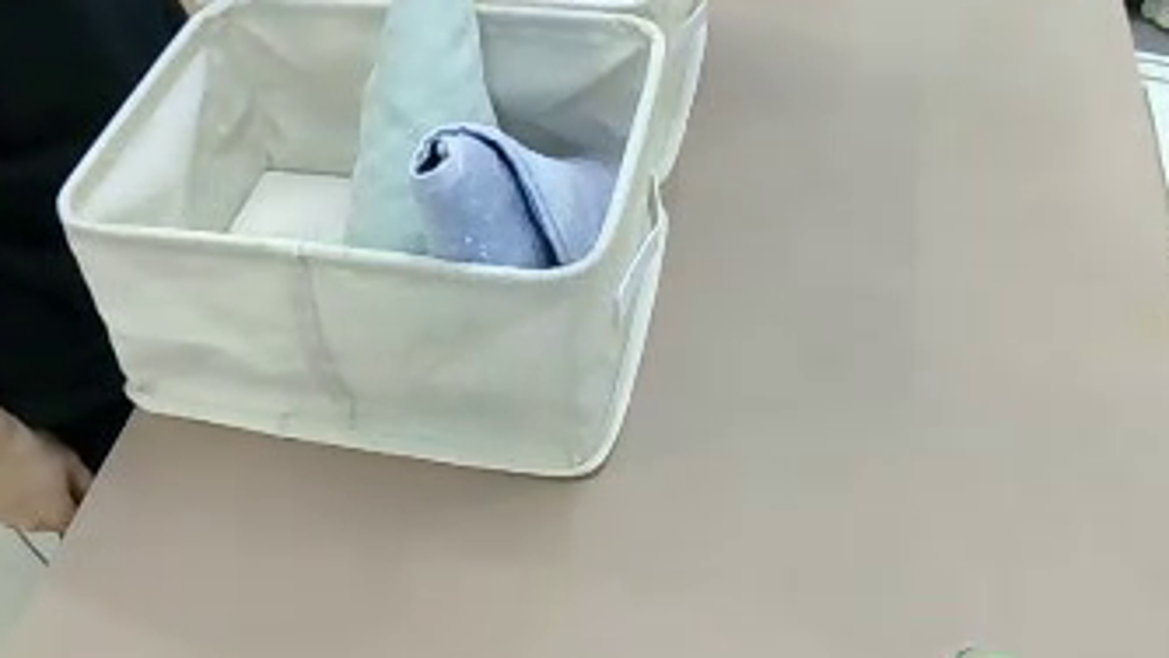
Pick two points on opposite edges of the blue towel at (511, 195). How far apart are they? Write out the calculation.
True span ≈ 5.5 cm
Opposite edges: (505, 262), (517, 144)
Span in the image = √((517 - 505)² + (262 - 144)²) = 119 px
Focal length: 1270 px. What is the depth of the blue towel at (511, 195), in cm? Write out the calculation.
Distance = focal length × true span / span in the image = 1270 × 5.5 / 119 = 58.7 cm
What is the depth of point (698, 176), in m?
0.794
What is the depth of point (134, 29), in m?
0.843
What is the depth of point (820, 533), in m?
0.608
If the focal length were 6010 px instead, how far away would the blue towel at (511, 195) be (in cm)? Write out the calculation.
Distance = focal length × true span / span in the image = 6010 × 5.5 / 119 = 277.8 cm
